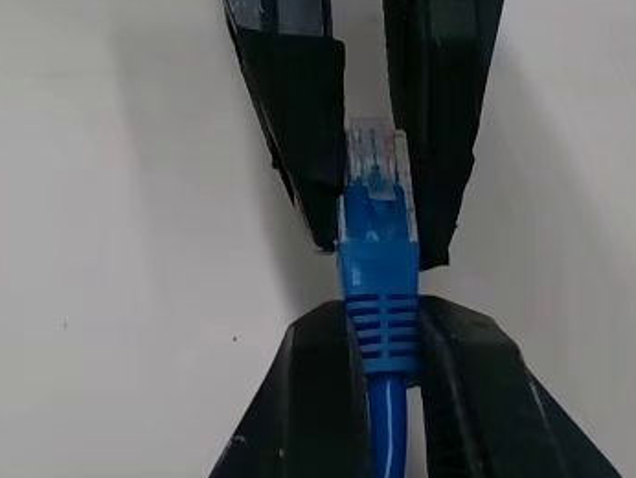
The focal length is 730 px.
- Range to pixel (129, 39)? Use a full sentence.
- In this image, the depth of pixel (129, 39) is roughly 7.5 inches.
- Is it the case that pixel (337, 337) lies farther from the camera than pixel (482, 78)? Return a boolean.
- false
- does pixel (85, 368) sit closer to the lens than pixel (298, 35) does
Return a boolean.
- false
